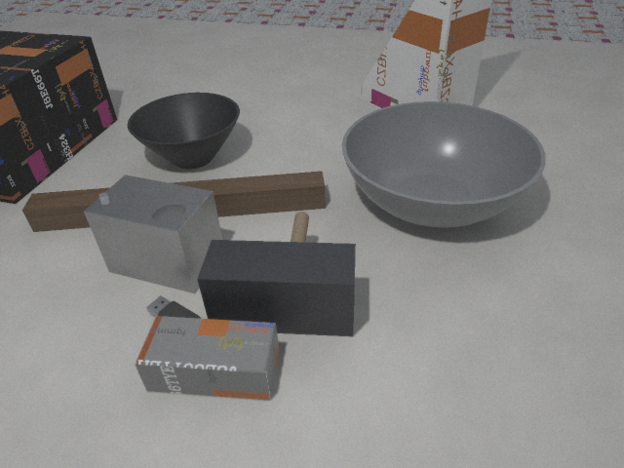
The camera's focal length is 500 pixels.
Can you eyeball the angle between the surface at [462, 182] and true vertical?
Roughly 85 degrees
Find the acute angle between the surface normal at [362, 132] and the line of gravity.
Roughly 70 degrees
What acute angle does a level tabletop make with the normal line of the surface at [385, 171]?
Roughly 52 degrees
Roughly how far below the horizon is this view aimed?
Roughly 40 degrees
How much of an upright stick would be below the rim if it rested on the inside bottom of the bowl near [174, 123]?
Roughly 3.9 centimetres
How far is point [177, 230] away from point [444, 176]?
Roughly 22.8 centimetres
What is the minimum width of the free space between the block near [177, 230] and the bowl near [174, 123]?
Roughly 6.0 centimetres
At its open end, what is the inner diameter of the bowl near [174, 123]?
Roughly 9.1 centimetres
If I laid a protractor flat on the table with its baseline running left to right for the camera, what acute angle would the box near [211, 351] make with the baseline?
Roughly 6 degrees
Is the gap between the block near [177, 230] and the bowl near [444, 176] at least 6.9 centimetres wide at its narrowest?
Yes
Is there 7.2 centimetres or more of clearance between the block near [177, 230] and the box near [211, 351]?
No
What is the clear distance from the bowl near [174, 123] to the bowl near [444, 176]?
Roughly 9.8 centimetres
